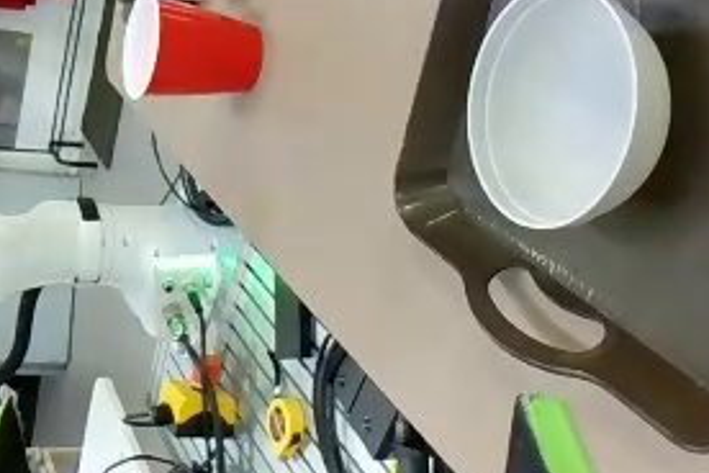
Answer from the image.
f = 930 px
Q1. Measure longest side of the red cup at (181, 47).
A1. 127mm.

